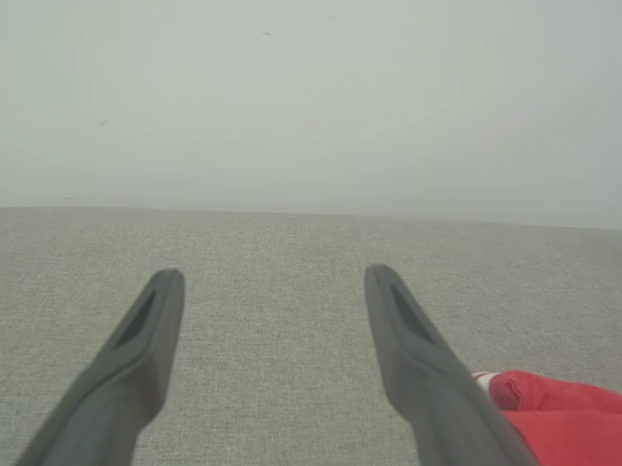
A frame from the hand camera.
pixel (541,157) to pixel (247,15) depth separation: 0.118 m.
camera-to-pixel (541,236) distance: 0.493 m.
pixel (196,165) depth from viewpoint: 0.638 m.
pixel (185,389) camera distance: 0.263 m.
